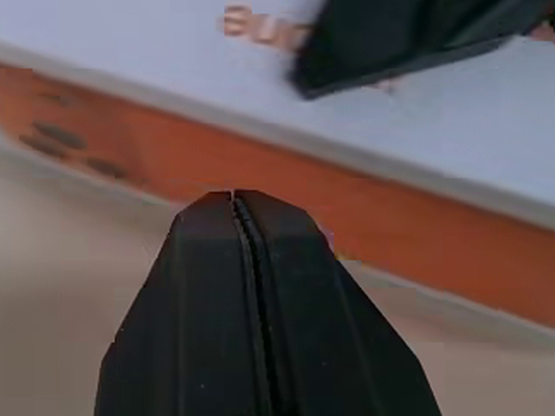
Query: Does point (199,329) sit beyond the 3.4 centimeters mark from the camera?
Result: yep
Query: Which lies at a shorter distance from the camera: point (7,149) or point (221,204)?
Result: point (221,204)
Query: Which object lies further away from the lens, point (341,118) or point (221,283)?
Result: point (341,118)
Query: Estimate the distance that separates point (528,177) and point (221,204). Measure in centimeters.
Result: 4.8 centimeters
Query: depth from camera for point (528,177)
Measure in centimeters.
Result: 10.9 centimeters
